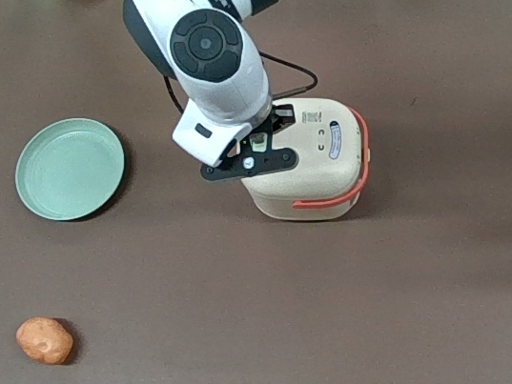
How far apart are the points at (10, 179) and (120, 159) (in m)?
0.203
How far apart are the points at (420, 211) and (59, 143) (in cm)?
68.2
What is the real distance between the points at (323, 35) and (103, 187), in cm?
50.9
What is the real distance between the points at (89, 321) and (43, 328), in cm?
7.3
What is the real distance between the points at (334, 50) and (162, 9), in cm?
65.4
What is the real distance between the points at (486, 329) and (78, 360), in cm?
67.8
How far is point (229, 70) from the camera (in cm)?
59.2
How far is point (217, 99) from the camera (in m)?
0.620
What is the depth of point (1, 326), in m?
1.063
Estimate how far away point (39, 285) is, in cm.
108.9
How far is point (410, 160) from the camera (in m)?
1.154
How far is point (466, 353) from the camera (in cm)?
103.0
